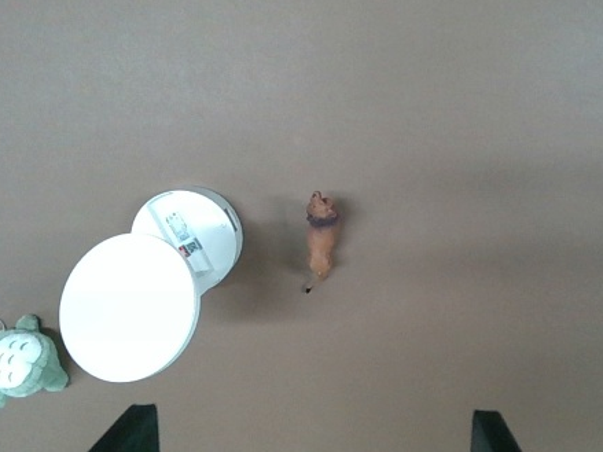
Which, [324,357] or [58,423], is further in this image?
[58,423]

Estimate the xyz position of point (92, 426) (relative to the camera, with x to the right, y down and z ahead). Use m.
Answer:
(-0.268, 0.259, 0.702)

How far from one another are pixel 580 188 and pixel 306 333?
364 millimetres

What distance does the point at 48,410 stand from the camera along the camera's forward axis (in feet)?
2.30

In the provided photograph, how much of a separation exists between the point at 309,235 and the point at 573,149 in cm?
31.3

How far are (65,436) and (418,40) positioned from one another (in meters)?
0.66

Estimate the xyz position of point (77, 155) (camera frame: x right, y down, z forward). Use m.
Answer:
(-0.253, -0.079, 0.631)

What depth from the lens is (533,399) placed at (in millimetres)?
639

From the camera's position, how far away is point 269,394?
67.1 centimetres

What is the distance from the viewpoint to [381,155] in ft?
1.97

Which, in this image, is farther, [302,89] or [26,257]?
[26,257]

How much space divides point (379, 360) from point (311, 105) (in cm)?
31.6

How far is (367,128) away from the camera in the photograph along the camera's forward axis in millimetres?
595

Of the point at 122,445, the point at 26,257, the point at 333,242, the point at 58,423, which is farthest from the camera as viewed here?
the point at 58,423

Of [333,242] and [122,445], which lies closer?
[122,445]

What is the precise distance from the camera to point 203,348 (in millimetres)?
667

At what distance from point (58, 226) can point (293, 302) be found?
290 mm

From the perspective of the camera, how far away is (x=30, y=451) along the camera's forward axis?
717 millimetres

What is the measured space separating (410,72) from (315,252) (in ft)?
0.73

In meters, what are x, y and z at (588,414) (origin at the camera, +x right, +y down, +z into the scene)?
(0.364, 0.239, 0.637)

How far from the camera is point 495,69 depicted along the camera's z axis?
569 millimetres

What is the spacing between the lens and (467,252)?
0.61m

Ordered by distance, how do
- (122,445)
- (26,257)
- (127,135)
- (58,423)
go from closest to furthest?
(122,445) < (127,135) < (26,257) < (58,423)
